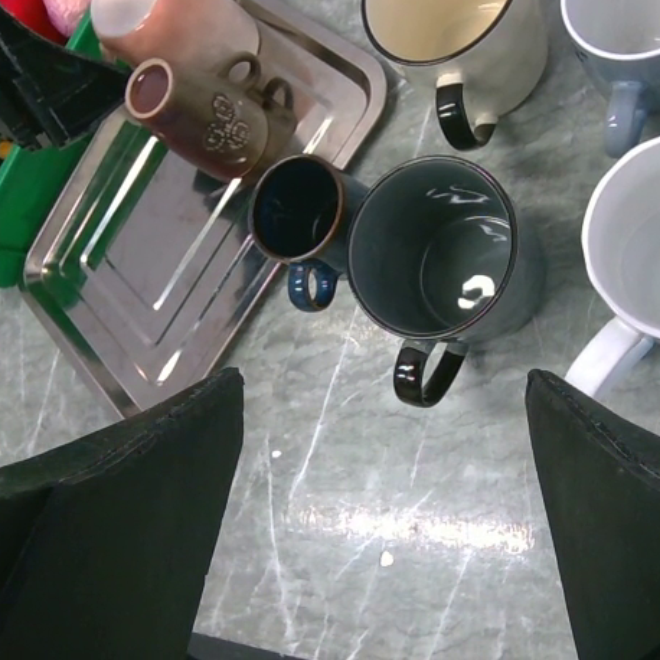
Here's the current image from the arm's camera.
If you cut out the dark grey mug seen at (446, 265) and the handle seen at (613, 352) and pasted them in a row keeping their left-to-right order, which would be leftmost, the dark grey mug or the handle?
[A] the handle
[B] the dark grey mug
B
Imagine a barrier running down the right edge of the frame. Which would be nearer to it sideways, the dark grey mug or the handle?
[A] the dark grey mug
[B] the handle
B
